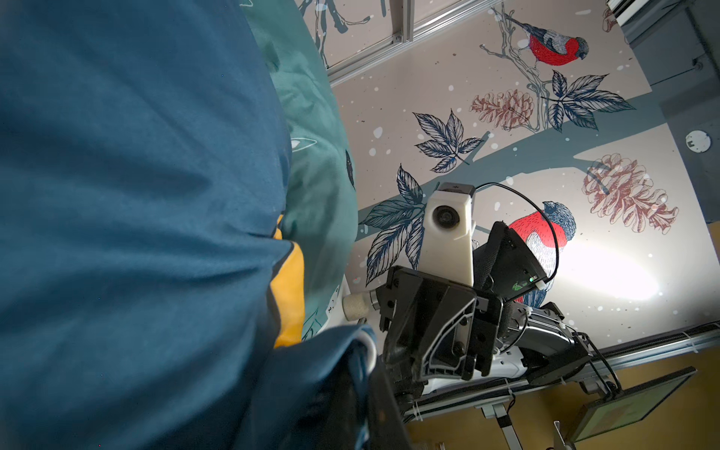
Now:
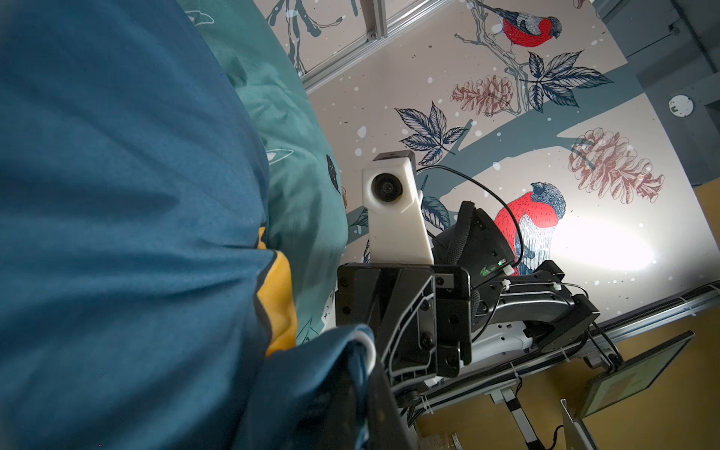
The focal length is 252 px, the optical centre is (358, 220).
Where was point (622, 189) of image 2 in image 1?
[635, 218]
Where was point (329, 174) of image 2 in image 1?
[346, 169]
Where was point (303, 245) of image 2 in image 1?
[317, 237]
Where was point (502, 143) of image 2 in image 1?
[517, 158]
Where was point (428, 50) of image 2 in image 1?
[452, 58]
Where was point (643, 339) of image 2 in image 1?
[643, 370]
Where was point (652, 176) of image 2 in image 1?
[666, 207]
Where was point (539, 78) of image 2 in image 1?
[561, 98]
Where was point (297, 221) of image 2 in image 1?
[313, 212]
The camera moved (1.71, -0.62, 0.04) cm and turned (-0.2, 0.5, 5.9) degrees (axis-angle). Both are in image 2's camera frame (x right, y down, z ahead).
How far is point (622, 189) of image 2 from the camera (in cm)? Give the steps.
In image 1: (635, 218)
Lens distortion: small
Corrected for the turn = (635, 218) rotated by (0.2, -0.5, -5.9) degrees = (629, 189)
Shift in x = 629 - 622 = 7 px, too small to triangulate
Estimated depth ≈ 67.2 cm
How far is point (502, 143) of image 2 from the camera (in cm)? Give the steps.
In image 1: (517, 158)
Lens distortion: small
Corrected for the turn = (517, 158) rotated by (0.2, -0.5, -5.9) degrees = (507, 142)
Shift in x = 507 - 502 = 5 px, too small to triangulate
Estimated depth ≈ 73.5 cm
